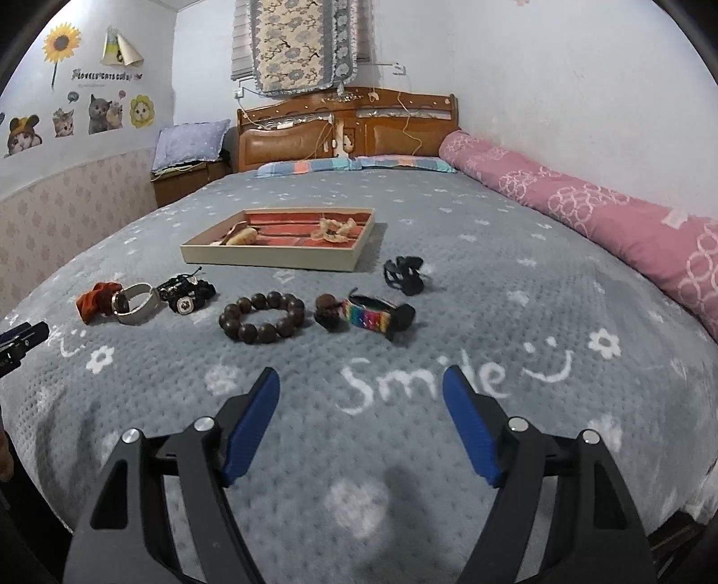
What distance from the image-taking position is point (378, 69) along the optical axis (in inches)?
65.01

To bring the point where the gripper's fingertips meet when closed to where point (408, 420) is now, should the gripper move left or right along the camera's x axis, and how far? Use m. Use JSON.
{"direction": "right", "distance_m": 0.033}

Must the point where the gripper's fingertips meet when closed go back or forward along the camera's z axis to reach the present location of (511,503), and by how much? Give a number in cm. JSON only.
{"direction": "back", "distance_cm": 8.7}

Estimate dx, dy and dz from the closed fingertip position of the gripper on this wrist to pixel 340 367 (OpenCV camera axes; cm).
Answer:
(-1.7, 2.3, 9.3)

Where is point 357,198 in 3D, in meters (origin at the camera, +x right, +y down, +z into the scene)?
(-0.005, -0.300, 0.830)

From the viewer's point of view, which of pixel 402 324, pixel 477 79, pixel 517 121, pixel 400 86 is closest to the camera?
pixel 402 324

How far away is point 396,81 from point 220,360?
2337 millimetres

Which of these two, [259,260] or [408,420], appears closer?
[408,420]

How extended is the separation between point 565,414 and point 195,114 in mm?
2859

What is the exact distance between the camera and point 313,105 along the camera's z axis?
1788 millimetres

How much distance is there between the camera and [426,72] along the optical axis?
5.403ft

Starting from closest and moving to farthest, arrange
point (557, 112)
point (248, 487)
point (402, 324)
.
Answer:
point (248, 487)
point (402, 324)
point (557, 112)

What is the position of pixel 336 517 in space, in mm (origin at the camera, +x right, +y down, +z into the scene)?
(-13, 126, 119)

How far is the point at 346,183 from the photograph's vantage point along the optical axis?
1.107 m

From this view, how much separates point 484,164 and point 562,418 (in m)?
1.359

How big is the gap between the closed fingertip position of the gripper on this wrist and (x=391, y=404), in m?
0.077

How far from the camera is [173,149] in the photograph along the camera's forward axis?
5.282 ft

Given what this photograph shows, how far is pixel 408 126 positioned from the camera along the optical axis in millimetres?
1797

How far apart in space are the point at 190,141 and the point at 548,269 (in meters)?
2.360

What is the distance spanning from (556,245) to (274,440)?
23.46 inches

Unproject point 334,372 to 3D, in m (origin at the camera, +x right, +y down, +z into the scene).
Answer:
(-0.020, 0.063, 0.218)

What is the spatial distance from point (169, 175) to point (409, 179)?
72.06 inches

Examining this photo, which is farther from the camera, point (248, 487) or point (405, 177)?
point (405, 177)

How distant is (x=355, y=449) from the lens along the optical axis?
15.9 centimetres

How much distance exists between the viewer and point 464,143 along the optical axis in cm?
151.7

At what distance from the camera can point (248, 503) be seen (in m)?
0.121

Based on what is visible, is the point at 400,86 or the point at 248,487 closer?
the point at 248,487
